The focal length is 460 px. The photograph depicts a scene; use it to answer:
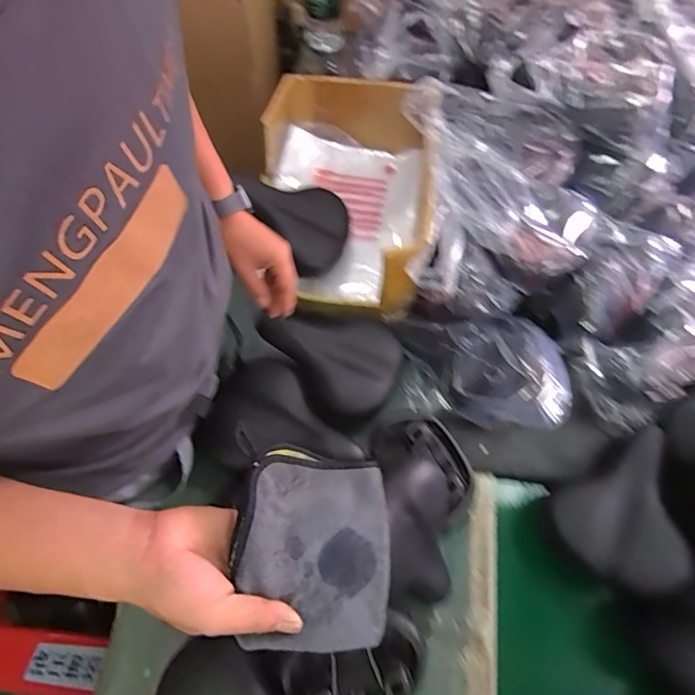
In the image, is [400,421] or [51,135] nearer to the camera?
[51,135]

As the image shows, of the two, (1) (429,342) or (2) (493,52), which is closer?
(1) (429,342)

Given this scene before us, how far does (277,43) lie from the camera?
4.358 feet

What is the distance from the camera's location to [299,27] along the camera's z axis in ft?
4.300

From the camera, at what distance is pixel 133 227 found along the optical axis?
10.90 inches

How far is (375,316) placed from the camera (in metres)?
0.814

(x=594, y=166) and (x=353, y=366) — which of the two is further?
(x=594, y=166)

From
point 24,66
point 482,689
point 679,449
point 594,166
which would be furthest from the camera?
point 594,166

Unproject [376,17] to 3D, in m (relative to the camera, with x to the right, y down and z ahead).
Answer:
(0.069, -0.772, 1.082)

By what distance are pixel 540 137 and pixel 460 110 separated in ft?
0.496

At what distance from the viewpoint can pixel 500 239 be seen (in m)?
0.733

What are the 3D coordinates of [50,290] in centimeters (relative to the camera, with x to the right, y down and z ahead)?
(-15.5, -3.0, 24.1)

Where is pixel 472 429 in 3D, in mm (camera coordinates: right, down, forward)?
(208, 137, 769)

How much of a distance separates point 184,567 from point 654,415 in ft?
2.459

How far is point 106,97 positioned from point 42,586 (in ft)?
1.110

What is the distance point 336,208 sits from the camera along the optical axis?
84.4cm

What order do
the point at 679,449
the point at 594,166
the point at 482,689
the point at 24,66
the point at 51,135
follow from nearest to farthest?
the point at 24,66
the point at 51,135
the point at 482,689
the point at 679,449
the point at 594,166

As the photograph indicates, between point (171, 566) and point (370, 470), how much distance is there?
191 millimetres

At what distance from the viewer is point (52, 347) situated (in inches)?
10.31

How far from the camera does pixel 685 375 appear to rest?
2.414 feet

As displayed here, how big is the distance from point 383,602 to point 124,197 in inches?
14.16

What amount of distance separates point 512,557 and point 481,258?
0.496 m

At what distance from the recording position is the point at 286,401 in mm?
730
